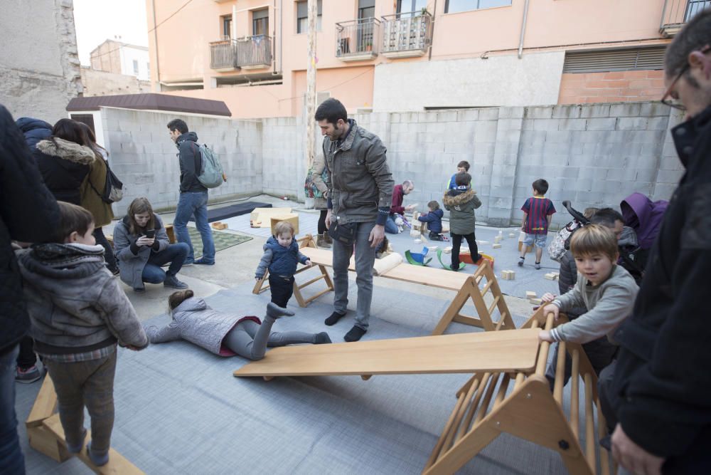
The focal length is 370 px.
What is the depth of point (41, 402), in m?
2.047
